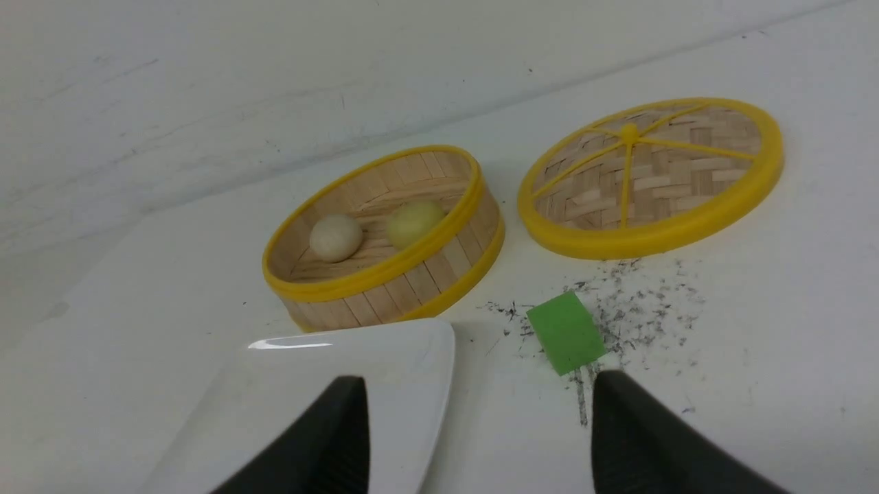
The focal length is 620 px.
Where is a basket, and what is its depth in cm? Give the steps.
Location: (389, 285)
Opposite edges: (282, 299), (491, 195)
Size in pixels = sqrt((491 - 282)**2 + (299 - 195)**2) = 233 px
Physical size ~ 20.2 cm
Distance from the camera = focal length * physical size / size in pixels = 620 * 20.2 / 233 = 53.8 cm
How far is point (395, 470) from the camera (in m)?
0.394
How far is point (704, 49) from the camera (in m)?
0.708
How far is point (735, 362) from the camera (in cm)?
36.1
